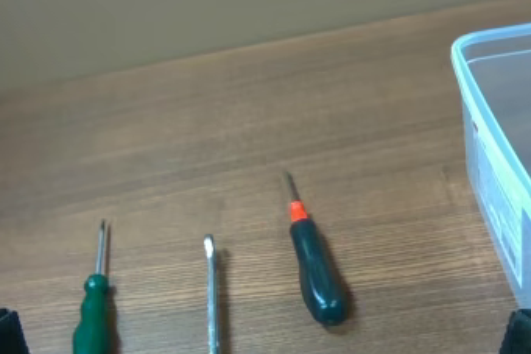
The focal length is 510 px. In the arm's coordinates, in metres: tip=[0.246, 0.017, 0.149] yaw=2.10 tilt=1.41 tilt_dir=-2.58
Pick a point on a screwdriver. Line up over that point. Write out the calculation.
Screwdriver: pixel (323, 292)
Where the gripper would land: below the picture
Error right in the picture ≈ 0.003 m
Error up in the picture ≈ 0.124 m
Picture right, in the arm's axes = (cos(yaw), sin(yaw)) = (cos(2.10), sin(2.10)) = (-0.505, 0.863)
Picture up, in the arm's axes = (-sin(yaw), cos(yaw)) = (-0.863, -0.505)
Move = error right × picture right + error up × picture up = 0.003 × (-0.505, 0.863) + 0.124 × (-0.863, -0.505) = (-0.109, -0.060) m
Goal = tip + move = (0.246, 0.017) + (-0.109, -0.060) = (0.137, -0.043) m
Length of the move = √((-0.109)² + (-0.060)²) = 0.124 m
Lined up to begin with (within 0.02 m)? 0.124 ≥ 0.02, so no
